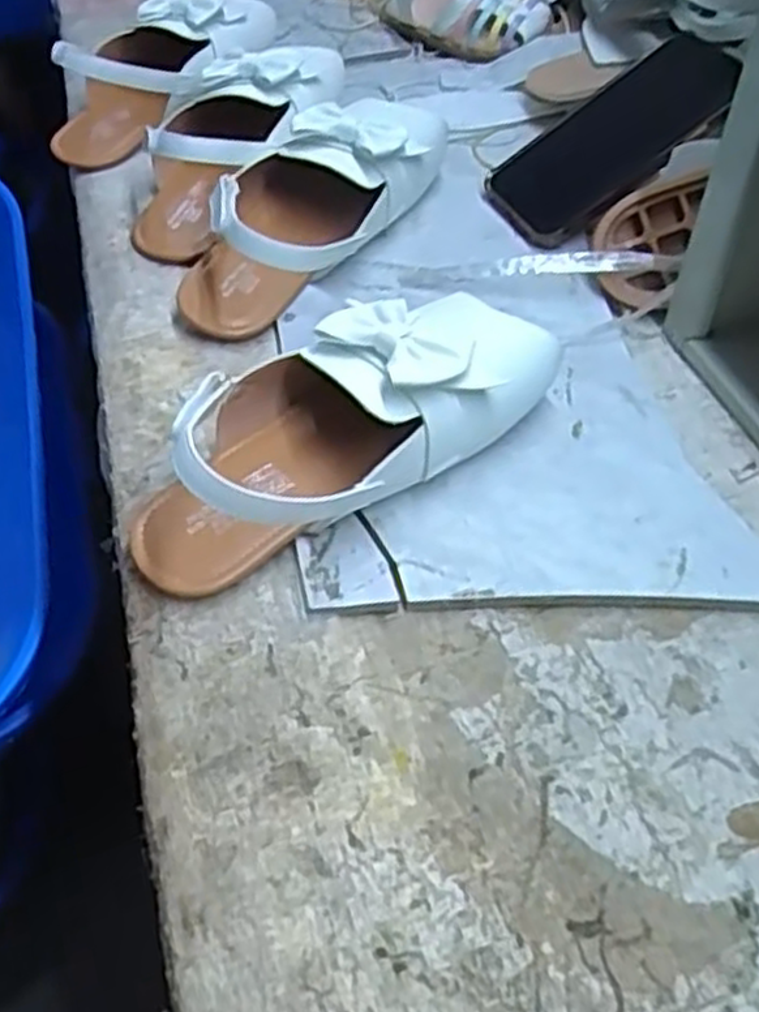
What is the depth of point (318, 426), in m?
0.390
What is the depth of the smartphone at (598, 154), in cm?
56.5
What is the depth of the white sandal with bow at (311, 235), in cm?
55.2
